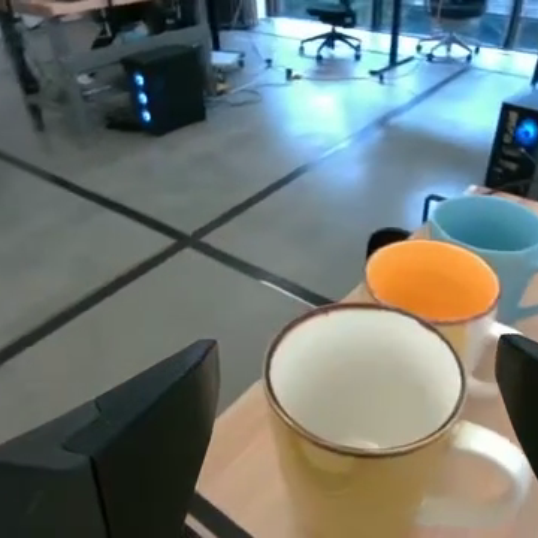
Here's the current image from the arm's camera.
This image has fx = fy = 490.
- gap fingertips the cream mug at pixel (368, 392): 13 cm
